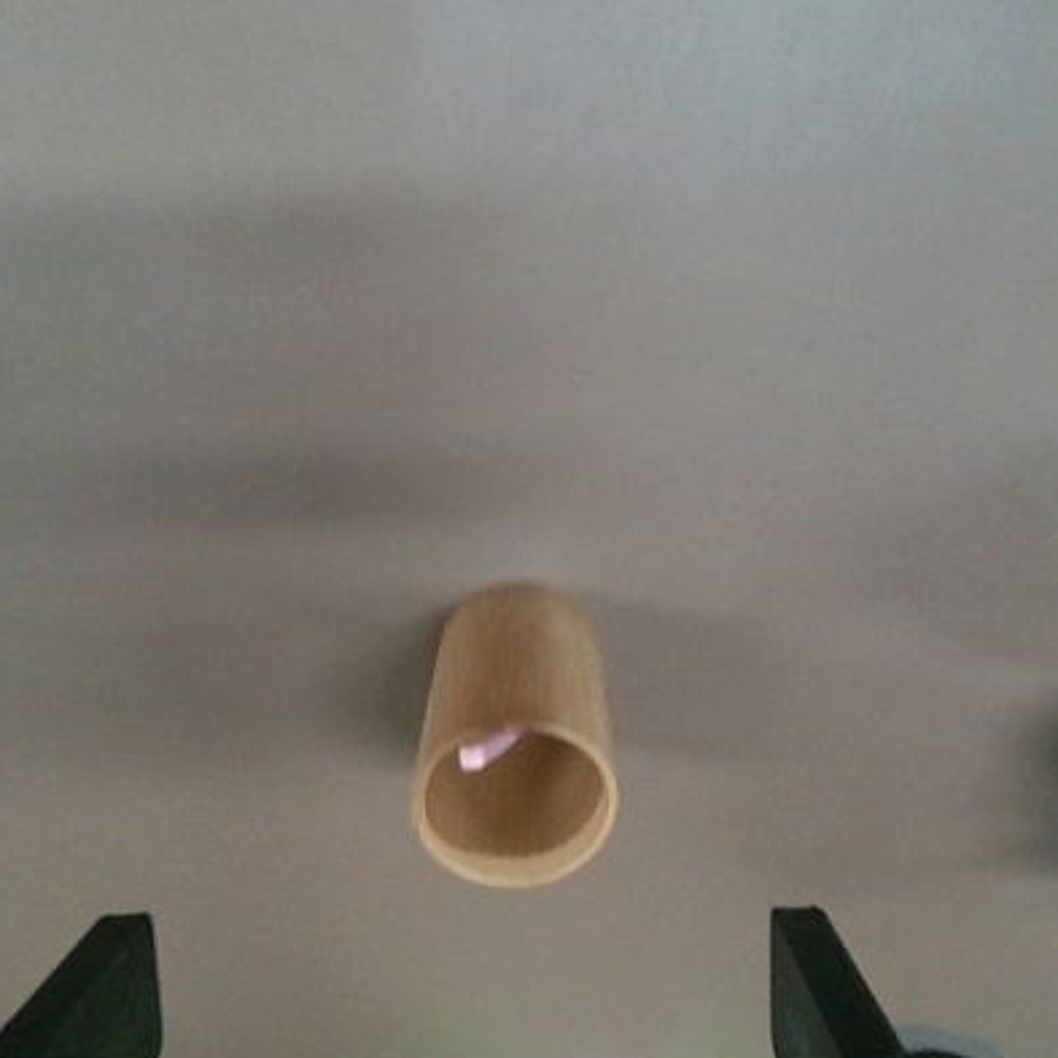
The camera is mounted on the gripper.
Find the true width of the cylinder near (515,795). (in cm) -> 7.6
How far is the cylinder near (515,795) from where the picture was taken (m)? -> 0.484
